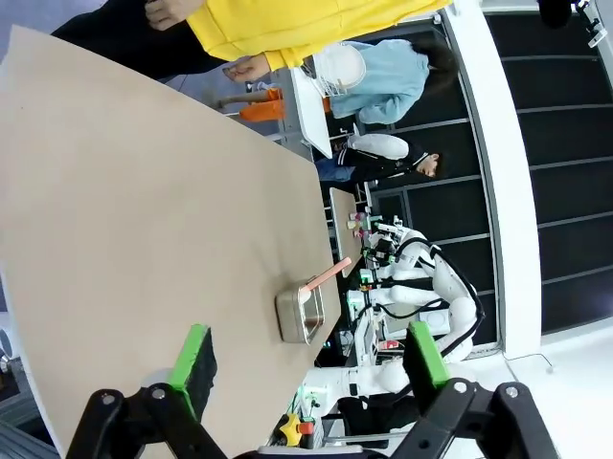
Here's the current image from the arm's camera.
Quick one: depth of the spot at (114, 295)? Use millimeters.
Roughly 305 millimeters.
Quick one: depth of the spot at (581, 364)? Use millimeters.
Roughly 3116 millimeters.
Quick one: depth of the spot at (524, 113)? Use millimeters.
Roughly 3643 millimeters.
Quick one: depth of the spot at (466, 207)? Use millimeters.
Roughly 4339 millimeters.
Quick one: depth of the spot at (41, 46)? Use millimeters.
Roughly 226 millimeters.
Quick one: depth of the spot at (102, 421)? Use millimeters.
Roughly 77 millimeters.
